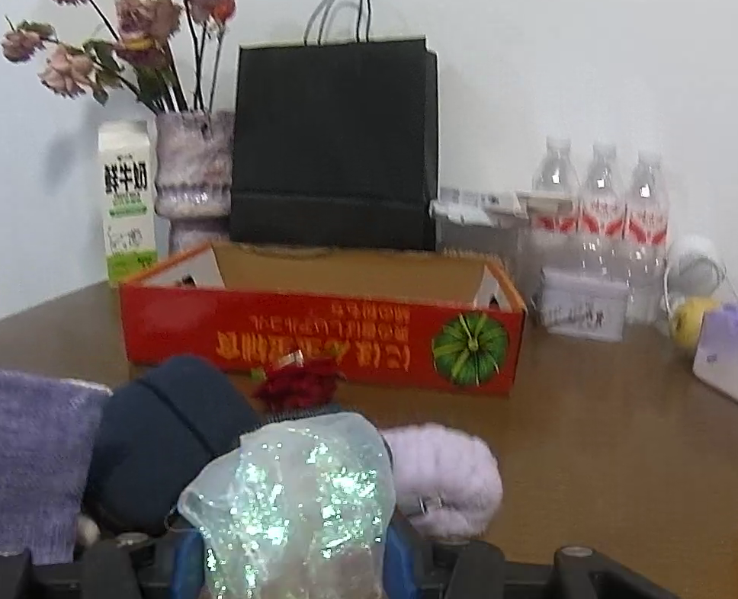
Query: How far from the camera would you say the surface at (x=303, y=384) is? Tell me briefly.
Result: Somewhere near 36 cm.
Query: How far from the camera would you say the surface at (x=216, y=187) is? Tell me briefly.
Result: Somewhere near 72 cm.
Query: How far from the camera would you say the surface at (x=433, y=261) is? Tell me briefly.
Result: Somewhere near 64 cm.
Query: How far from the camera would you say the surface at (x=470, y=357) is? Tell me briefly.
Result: Somewhere near 43 cm.
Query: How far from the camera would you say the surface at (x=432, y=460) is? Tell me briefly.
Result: Somewhere near 25 cm.
